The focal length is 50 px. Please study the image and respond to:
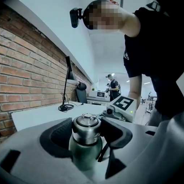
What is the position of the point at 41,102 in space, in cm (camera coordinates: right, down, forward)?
(-49.0, 10.4, 39.2)

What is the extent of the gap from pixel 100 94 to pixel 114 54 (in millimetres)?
2220

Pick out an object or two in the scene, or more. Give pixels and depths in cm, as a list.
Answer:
- lid [86,125]: 8.9 cm

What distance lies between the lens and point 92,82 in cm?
269.8

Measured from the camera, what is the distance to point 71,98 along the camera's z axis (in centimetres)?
101.5

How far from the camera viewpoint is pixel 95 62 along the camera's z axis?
111.34 inches

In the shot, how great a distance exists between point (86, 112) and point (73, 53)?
80.0 cm

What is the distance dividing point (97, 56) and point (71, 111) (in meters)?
3.03

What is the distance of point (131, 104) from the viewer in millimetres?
149

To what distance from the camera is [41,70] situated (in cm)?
36.3

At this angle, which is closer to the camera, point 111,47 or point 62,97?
point 62,97

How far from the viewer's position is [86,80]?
1914 mm

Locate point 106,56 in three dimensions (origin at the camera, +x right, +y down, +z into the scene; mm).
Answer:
(797, -1872, 2550)

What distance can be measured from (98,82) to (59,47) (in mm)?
3520

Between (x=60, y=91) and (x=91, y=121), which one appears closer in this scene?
(x=91, y=121)

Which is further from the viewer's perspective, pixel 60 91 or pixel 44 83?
pixel 60 91

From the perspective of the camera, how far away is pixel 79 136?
3.39 inches

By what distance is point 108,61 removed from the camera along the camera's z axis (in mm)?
2719
